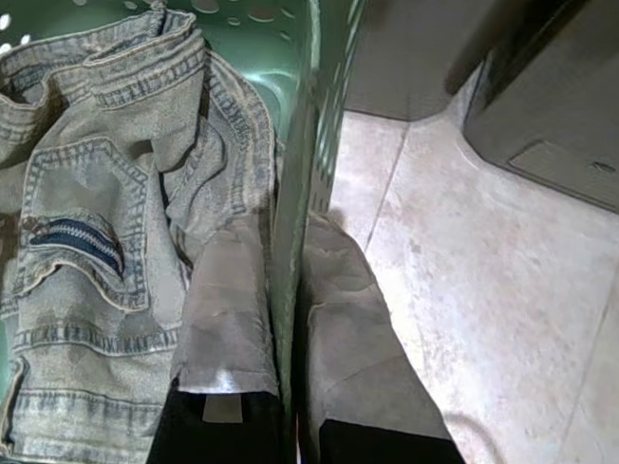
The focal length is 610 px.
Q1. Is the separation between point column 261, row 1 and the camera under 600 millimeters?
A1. yes

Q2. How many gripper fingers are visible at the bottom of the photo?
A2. Two fingers

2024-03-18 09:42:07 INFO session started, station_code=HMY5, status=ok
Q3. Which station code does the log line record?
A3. The station code recorded is HMY5.

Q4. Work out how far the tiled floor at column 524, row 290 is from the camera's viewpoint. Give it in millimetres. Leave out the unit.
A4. 910

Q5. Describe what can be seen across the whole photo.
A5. A gripper with two grey-covered fingers straddles the side of a green plastic basket with holes in it. Inside the basket lies a faded denim garment with visible stitching and a pocket. To the right is a pale tiled floor with dark grey objects standing on it.

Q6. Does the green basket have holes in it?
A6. Yes, it does

